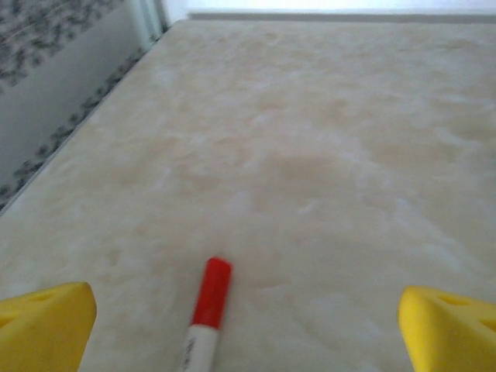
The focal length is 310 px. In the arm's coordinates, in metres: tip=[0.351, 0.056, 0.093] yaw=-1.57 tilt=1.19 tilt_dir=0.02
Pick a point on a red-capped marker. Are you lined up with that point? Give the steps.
Red-capped marker: pixel (211, 293)
Spot straight below the gripper: (254, 362)
Offset right in the picture ≈ -0.023 m
Offset up in the picture ≈ 0.030 m
Picture right, in the arm's axes = (cos(yaw), sin(yaw)) = (cos(-1.57), sin(-1.57)) = (0.001, -1.000)
Picture up, in the arm's axes = (-sin(yaw), cos(yaw)) = (1.000, 0.001)
Move = offset right * picture right + offset up * picture up = -0.023 * (0.001, -1.000) + 0.030 * (1.000, 0.001) = (0.030, 0.023) m
New position = tip + move = (0.351, 0.056) + (0.030, 0.023) = (0.381, 0.079) m
Distance to move = sqrt(0.030^2 + 0.023^2) = 0.038 m
Lined up (within 0.02 m)? 0.038 >= 0.02, so no
